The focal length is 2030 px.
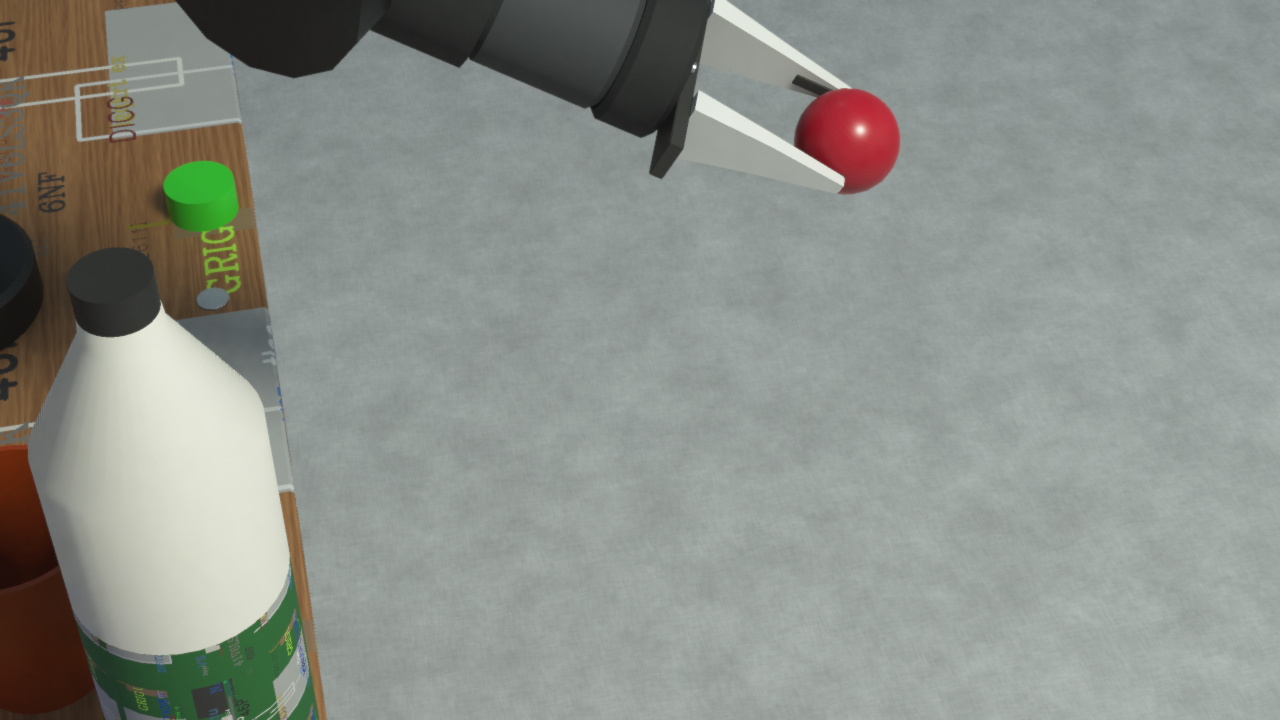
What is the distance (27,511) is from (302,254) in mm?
1351

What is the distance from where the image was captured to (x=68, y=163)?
4.129ft

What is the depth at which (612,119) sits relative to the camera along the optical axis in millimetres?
787

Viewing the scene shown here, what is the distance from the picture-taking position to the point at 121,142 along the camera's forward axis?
1274mm

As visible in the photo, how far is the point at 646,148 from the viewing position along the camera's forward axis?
7.995 feet

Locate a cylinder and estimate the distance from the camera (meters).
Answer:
(201, 196), 1.201 meters

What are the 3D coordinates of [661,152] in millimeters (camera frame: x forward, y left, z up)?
(769, -8, 79)

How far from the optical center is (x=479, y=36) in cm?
75.7

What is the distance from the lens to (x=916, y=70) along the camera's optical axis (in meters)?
2.554

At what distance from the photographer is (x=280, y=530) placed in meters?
0.795

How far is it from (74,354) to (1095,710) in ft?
4.287

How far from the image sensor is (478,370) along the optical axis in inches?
84.84

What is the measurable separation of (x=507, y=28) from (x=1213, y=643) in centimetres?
132.8

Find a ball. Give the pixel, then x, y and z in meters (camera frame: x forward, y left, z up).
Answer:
[850, 137], at (0.797, -0.083, 0.087)

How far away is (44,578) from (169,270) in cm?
33.8

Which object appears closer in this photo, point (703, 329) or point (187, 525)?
point (187, 525)

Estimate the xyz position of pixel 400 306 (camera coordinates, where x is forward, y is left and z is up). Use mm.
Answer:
(2229, 264, 59)

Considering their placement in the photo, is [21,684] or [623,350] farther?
[623,350]

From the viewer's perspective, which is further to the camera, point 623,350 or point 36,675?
point 623,350
